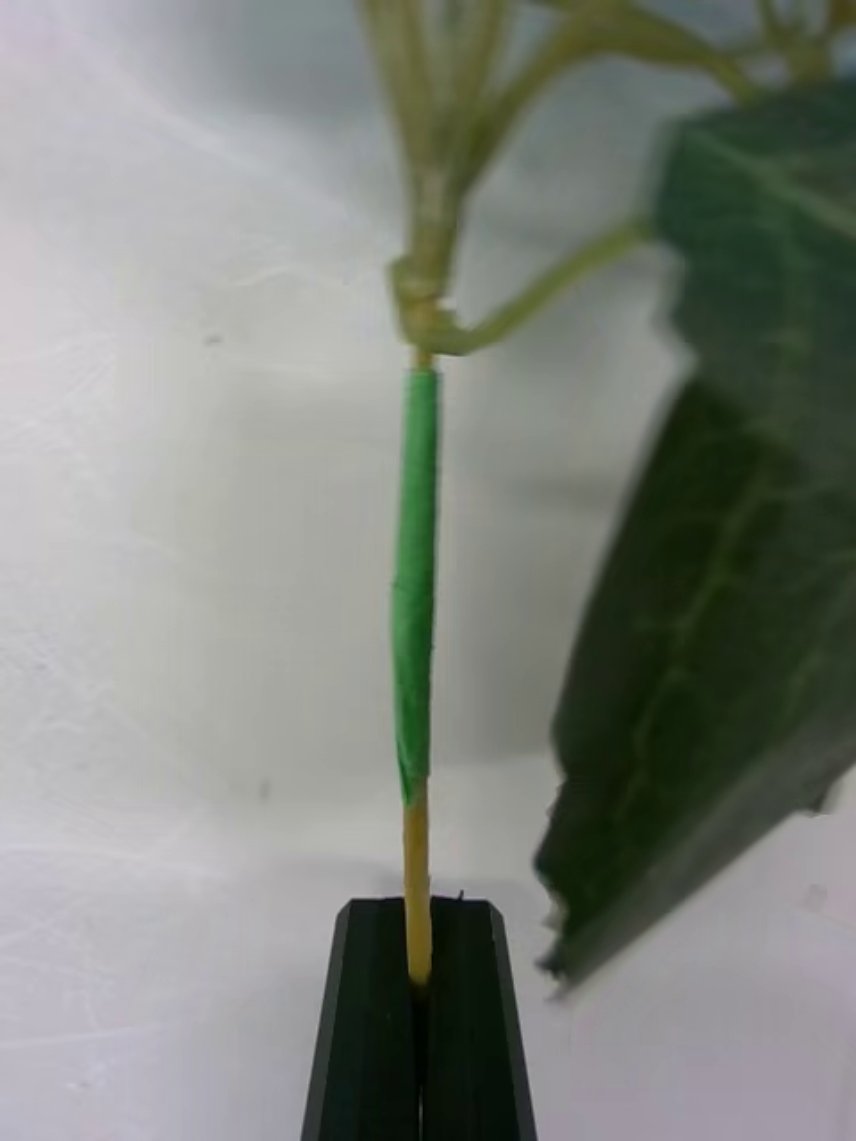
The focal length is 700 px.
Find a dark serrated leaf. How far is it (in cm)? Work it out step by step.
Position in the image: (714, 667)
Endpoints: (684, 899), (791, 95)
Span in the image = sqrt((791 - 684)^2 + (899 - 95)^2) = 811 px
Physical span ≈ 11.4 cm
Depth = focal length * physical span / span in the image = 700 * 11.4 / 811 = 9.8 cm
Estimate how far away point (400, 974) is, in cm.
9.0
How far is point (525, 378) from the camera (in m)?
0.099
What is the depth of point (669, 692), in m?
0.099
